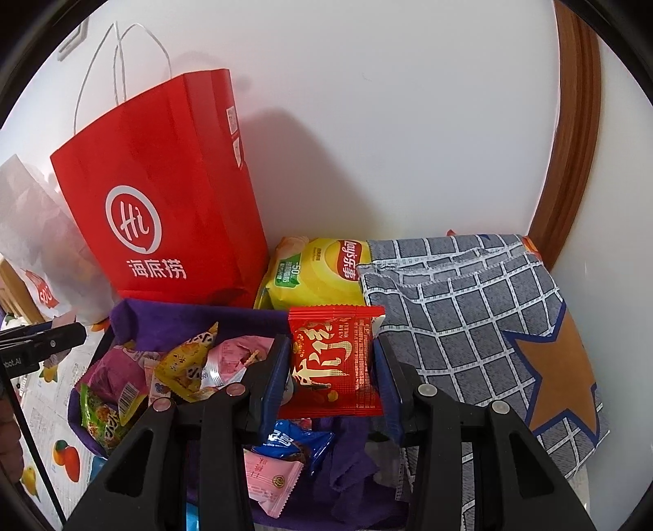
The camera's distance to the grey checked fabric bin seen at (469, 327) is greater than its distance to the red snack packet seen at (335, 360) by 0.134 meters.
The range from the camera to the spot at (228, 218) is 0.210 meters.
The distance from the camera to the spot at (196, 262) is 0.228 meters.
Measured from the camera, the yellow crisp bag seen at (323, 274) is 0.289 meters away.
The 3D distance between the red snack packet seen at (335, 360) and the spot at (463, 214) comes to 0.335 meters.
